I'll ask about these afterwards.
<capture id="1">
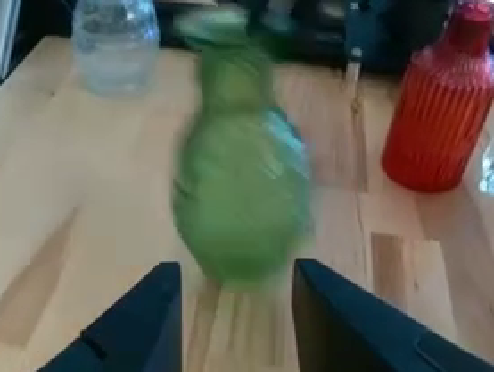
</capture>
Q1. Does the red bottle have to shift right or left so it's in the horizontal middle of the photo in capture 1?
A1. left

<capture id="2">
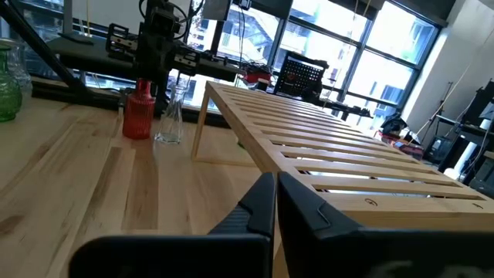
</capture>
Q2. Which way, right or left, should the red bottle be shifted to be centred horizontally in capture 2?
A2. right

